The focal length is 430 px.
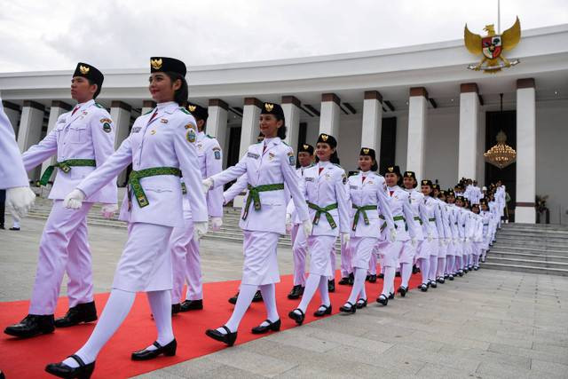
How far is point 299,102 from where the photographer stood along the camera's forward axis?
24578 millimetres

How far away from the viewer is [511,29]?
18094 mm

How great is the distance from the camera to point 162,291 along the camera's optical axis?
8.64 ft

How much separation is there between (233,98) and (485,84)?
1343 cm

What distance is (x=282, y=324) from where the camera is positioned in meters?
3.88

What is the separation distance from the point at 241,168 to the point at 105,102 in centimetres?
2737

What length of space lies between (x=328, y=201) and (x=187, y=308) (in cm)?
175

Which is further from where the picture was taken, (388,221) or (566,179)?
(566,179)

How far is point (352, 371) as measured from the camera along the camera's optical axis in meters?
2.68

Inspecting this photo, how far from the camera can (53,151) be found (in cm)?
346

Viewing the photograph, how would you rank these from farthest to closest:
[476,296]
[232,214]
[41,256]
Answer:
[232,214]
[476,296]
[41,256]

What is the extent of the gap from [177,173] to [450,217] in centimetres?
757

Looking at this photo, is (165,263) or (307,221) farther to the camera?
(307,221)

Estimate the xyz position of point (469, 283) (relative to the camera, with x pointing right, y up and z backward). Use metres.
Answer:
(3.78, -1.92, -8.73)

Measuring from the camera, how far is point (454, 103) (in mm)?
24188

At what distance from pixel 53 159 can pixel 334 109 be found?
696 inches

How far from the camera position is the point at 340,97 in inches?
933

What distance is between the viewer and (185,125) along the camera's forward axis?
2639 mm

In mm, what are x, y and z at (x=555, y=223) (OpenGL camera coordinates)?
(14371, -1787, -22641)

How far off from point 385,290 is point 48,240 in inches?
155

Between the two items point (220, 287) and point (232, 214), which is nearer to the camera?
point (220, 287)

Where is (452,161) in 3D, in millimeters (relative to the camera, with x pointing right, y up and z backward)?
(10052, 1697, -25531)

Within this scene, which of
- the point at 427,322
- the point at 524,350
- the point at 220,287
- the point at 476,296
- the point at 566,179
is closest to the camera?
the point at 524,350
